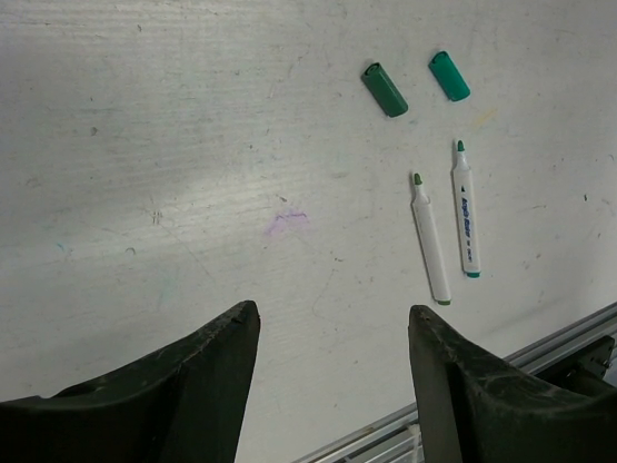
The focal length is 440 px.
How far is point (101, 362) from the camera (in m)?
0.219
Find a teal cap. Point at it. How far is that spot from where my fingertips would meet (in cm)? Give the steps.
Where the fingertips would meet: pixel (331, 314), depth ~ 14.9 cm
Teal cap: pixel (443, 68), depth ~ 25.7 cm
Forward = object depth - fingertip depth = 25.7 - 14.9 = 10.8 cm
Right of the fingertips ~ 6.2 cm
Down from the fingertips ~ -13.3 cm
Distance = sqrt(forward**2 + right**2 + down**2) = sqrt(10.8**2 + 6.2**2 + (-13.3)**2) = 18.2 cm
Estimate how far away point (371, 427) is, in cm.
36.2
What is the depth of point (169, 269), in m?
0.221
